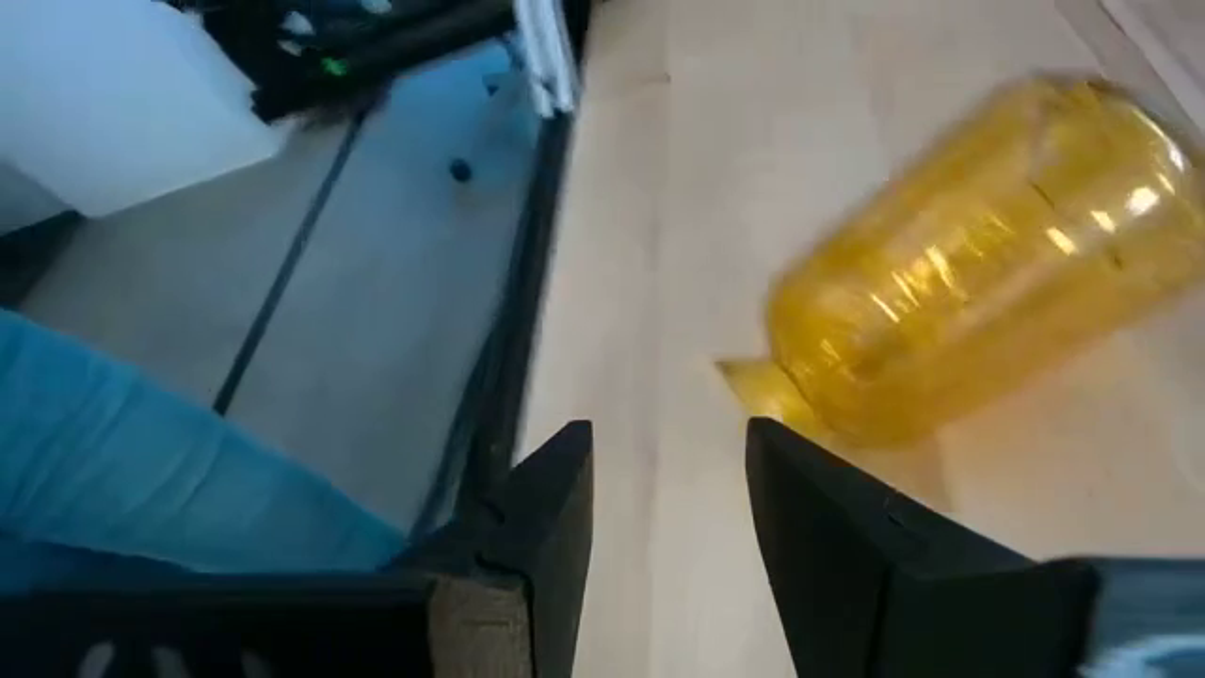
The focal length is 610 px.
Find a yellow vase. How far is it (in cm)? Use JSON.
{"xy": [1030, 236], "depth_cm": 13.4}
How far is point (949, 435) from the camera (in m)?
0.167
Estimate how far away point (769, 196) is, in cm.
24.3
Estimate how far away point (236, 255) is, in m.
2.237
